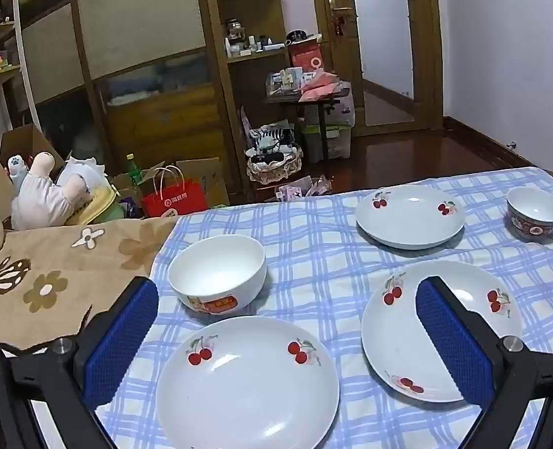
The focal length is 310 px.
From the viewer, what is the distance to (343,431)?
236 millimetres

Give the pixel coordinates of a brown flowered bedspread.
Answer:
(20, 290)

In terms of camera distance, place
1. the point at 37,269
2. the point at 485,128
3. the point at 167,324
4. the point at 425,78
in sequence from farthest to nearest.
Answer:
the point at 425,78 → the point at 485,128 → the point at 37,269 → the point at 167,324

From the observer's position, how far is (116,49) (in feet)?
3.755

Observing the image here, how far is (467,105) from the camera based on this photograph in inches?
66.52

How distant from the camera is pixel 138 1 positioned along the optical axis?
1026 mm

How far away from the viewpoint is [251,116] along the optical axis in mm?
1603

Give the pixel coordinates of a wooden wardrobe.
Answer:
[134, 18]

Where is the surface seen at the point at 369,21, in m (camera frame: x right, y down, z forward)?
(0.623, -1.355, 1.655)

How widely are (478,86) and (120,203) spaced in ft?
6.889

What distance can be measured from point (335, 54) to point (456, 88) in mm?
934

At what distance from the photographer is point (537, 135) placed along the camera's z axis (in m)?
1.099

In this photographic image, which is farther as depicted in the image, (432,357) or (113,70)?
(113,70)

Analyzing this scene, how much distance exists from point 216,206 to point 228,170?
0.309m

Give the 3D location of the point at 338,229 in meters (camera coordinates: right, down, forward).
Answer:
(0.100, 0.008, 0.487)

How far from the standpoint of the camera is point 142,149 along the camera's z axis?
1.496 m

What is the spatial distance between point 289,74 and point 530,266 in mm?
1284

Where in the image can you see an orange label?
(218, 305)

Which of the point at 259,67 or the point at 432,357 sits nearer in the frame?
the point at 432,357

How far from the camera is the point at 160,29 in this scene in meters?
1.117
